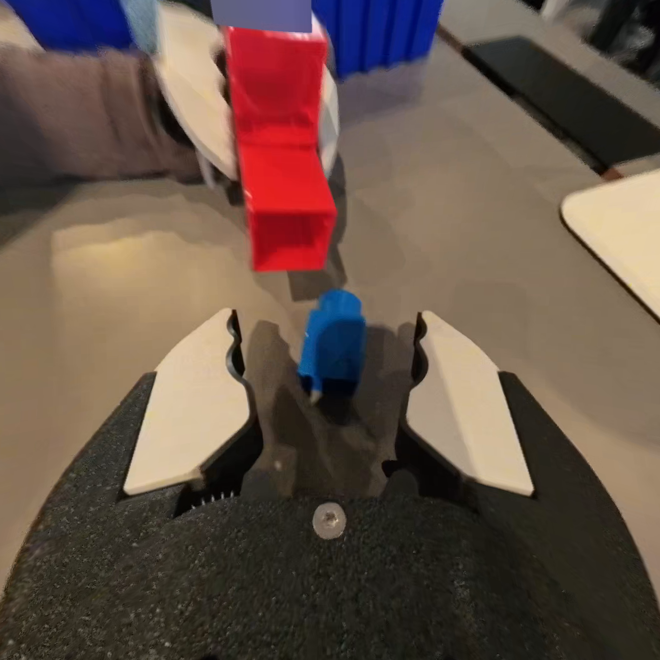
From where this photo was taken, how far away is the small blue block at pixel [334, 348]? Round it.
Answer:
14 centimetres
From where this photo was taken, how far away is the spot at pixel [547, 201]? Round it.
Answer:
24 centimetres
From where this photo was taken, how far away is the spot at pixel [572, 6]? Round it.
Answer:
235 centimetres
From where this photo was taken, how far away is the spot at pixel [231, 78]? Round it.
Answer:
10 centimetres
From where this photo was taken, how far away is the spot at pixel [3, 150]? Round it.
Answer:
21 centimetres
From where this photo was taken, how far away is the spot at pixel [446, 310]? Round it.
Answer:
19 centimetres
